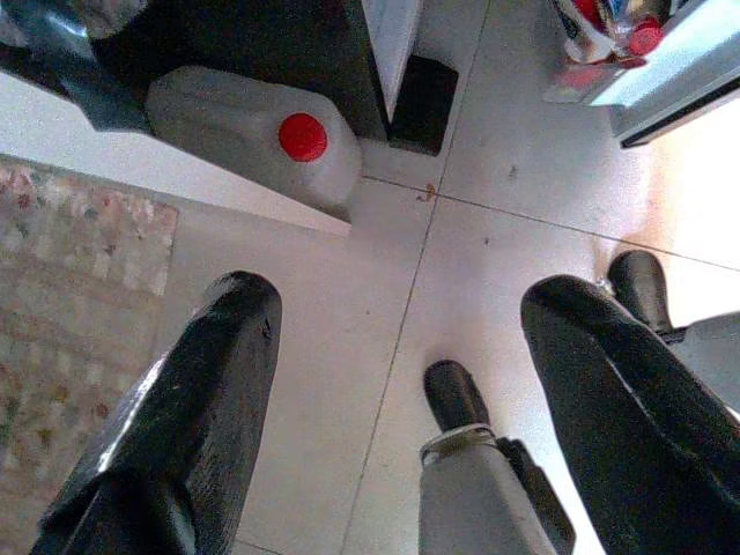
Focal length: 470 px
**From the camera's point of view, is point column 281, row 204 more than 90 cm away?**
no

**Could you estimate how far point column 398, row 235 is from the camera? Tell me briefly.**
Close to 66.9 cm.

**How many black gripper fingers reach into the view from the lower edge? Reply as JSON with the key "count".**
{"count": 2}

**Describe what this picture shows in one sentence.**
An open black gripper is seen from above a pale tiled floor, with a red-capped plastic jug partly behind a white panel, a patterned rug on the left, and two black shoe-like shapes at the lower right.

**Out of point column 312, row 497 and the jug seen at column 249, row 128, which is closer in? Reply in plain English.**
The jug seen at column 249, row 128, by the look of it.

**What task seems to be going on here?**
The exact task isn't clear, but the gripper is held open and empty above the floor, perhaps moving around a room to fetch something.

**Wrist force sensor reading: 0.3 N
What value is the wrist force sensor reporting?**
The wrist force sensor reports 0.3 N.

